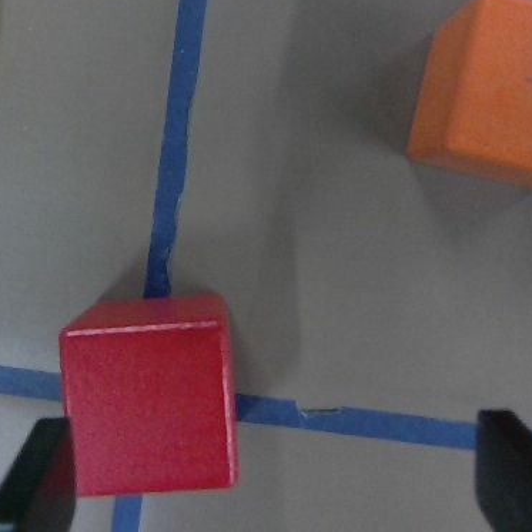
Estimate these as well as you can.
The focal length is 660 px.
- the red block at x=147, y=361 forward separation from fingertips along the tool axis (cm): 3.3
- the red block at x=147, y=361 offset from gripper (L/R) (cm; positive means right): -3.3
